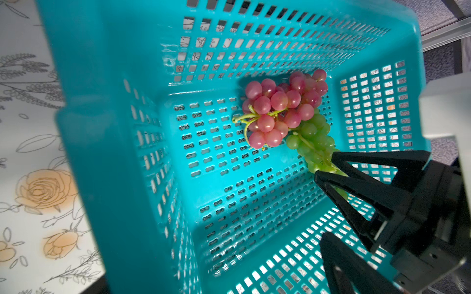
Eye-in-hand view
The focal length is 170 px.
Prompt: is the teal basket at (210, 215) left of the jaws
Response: Yes

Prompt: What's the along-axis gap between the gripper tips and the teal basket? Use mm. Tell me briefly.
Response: Something like 64 mm.

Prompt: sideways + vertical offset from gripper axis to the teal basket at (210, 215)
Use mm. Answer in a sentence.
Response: You'd move 30 mm to the left and 55 mm down.

